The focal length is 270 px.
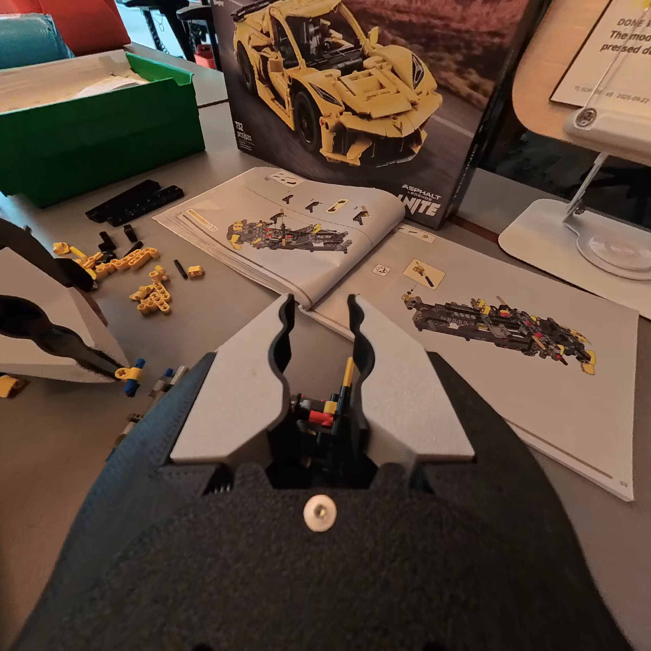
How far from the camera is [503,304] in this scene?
0.898 feet

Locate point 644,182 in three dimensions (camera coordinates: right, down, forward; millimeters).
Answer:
(1788, -801, 1530)

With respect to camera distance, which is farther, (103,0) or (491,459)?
(103,0)

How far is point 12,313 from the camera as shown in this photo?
179 mm

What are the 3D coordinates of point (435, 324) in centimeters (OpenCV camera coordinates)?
(10.3, 0.0, 25.7)

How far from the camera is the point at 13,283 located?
0.168 m

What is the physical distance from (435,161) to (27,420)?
1.434ft

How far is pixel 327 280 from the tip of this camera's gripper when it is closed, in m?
0.120

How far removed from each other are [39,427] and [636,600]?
0.389 meters

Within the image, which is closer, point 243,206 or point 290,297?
point 290,297

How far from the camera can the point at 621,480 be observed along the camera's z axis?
0.180 metres

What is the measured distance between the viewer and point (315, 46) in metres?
0.307

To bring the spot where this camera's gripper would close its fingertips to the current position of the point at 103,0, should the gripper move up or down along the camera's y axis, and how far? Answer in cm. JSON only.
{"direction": "up", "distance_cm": 104.4}

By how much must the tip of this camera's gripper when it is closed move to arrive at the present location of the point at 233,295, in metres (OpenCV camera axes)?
(-0.094, -0.015, 0.129)

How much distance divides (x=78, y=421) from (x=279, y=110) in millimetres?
433

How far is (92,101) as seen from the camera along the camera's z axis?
1.124ft

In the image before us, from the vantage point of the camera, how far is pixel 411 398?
0.253 ft

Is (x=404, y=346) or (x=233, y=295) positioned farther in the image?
(x=233, y=295)

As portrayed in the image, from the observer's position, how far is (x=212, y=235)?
33.8 centimetres

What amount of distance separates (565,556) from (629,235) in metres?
0.471

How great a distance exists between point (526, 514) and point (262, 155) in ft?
1.770

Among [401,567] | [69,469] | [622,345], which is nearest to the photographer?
[401,567]

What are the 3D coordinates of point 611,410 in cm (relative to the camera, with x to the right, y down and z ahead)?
(21.9, 6.5, 20.9)

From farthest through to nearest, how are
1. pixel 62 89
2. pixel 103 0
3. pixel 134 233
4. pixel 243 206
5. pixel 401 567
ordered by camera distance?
1. pixel 103 0
2. pixel 62 89
3. pixel 243 206
4. pixel 134 233
5. pixel 401 567

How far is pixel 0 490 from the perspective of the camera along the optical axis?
176mm

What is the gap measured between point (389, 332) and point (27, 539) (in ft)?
0.797

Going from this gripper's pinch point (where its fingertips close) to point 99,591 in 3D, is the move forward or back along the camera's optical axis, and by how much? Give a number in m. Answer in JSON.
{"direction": "back", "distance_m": 0.111}
